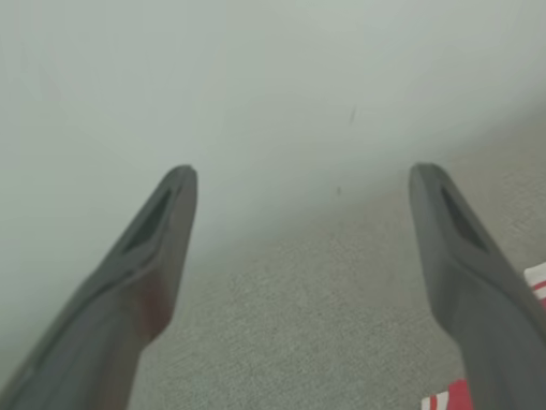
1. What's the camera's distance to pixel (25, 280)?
Estimated at 51.6 cm.
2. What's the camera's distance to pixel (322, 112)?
Estimated at 55.3 cm.
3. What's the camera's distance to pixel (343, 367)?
Estimated at 31.6 cm.
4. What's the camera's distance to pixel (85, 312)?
Estimated at 7.9 cm.
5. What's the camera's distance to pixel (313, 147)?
Estimated at 57.1 cm.
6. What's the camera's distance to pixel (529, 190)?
Estimated at 41.6 cm.
